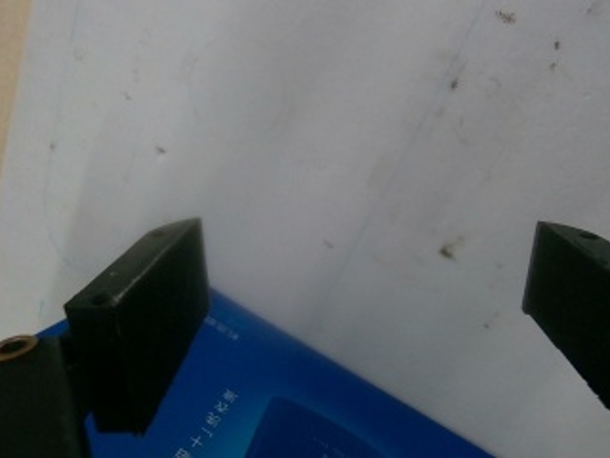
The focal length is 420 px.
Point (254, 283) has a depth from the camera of 228 mm.
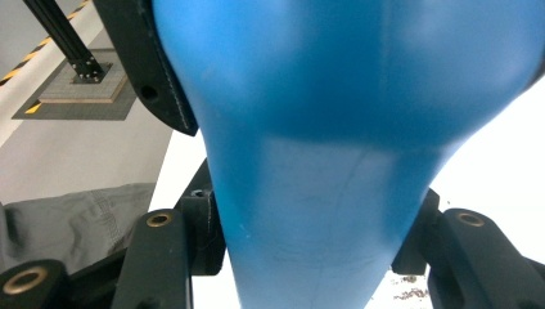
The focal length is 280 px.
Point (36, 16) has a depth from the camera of 1219 mm.
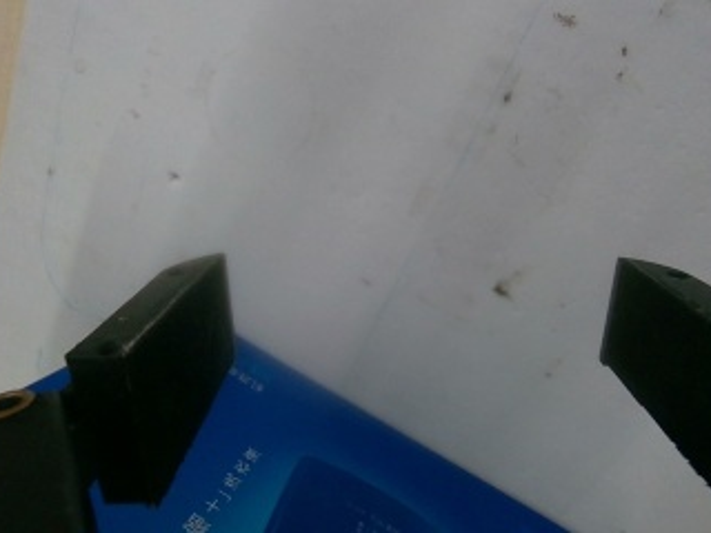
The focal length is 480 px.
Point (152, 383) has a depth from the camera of 77 mm.
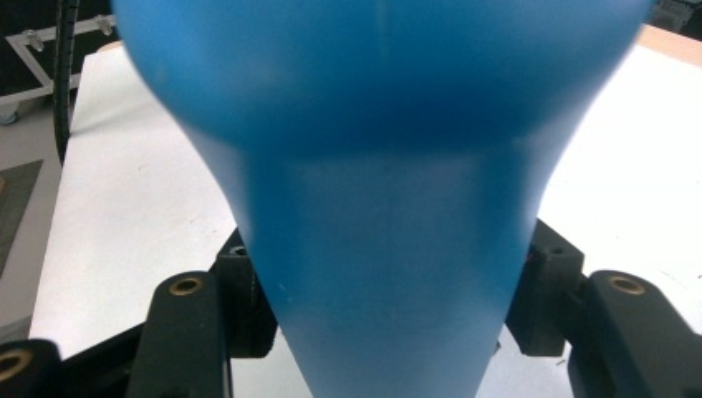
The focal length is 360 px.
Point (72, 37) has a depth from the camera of 275 mm.
